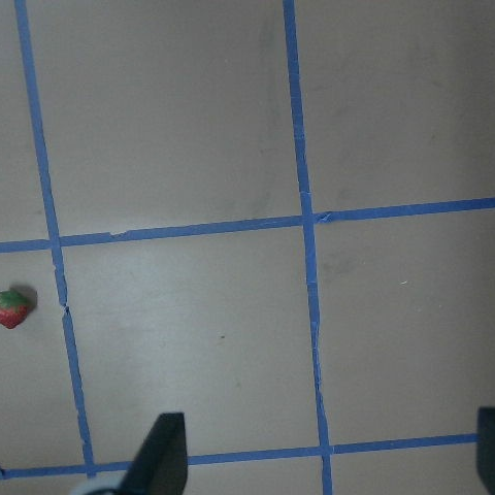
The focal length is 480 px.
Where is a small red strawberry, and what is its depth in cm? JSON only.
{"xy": [9, 308], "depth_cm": 44.2}
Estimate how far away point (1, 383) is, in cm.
47.7
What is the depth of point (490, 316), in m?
0.470
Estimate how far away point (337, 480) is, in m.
0.493
